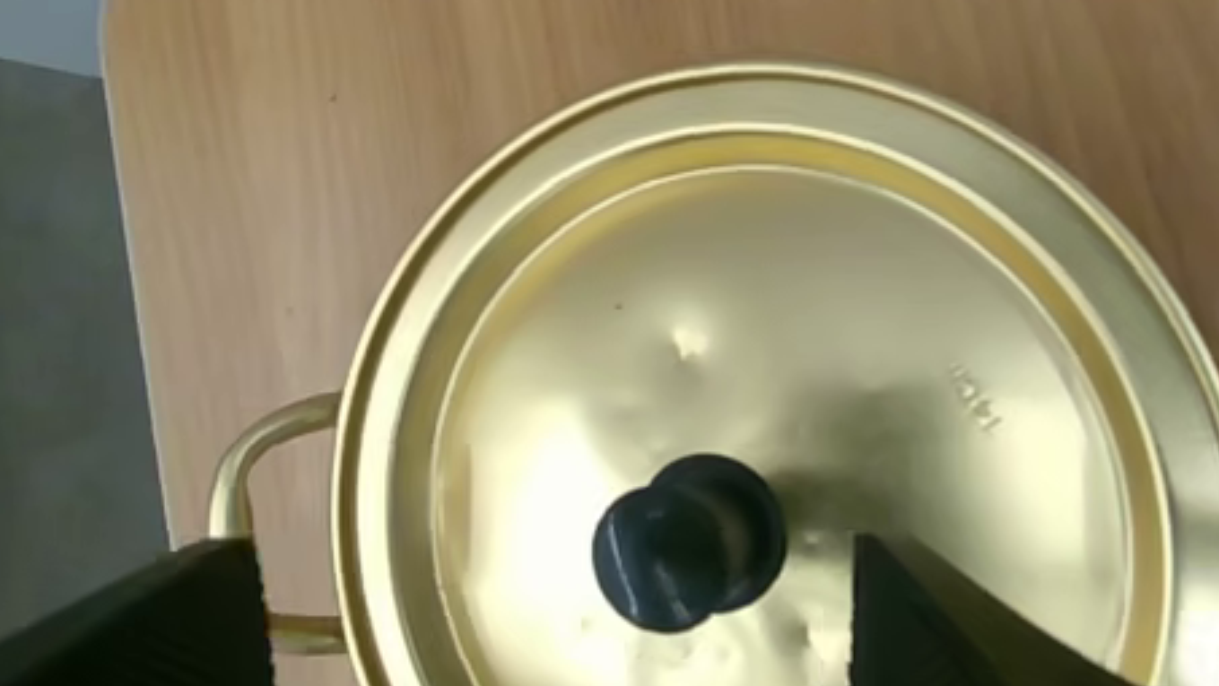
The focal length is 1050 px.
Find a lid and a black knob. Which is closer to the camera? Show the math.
Lid: at (808, 275), depth ≈ 18.6 cm
Black knob: at (690, 544), depth ≈ 16.2 cm
Depths: 16.2 < 18.6
Closer to the camera: black knob
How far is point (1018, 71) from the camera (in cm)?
23.9
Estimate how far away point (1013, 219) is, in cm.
16.9
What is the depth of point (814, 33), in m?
0.26
